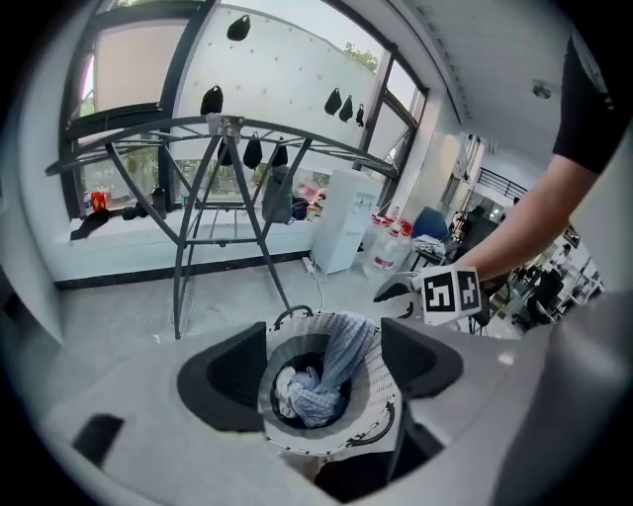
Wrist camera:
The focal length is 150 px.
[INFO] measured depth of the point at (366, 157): 0.470 m
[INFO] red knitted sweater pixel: no red knitted sweater visible
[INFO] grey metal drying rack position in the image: (228, 129)
